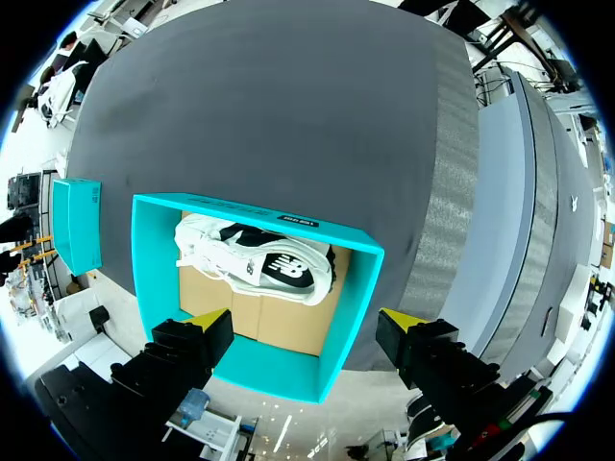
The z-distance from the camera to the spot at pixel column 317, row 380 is 0.321 m.
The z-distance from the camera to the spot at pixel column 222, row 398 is 1.530 m.
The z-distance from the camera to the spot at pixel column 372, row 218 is 0.345 m.
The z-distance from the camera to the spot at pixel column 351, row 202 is 0.343 m.
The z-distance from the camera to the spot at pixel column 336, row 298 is 0.375 m.
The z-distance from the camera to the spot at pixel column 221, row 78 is 0.317 m.
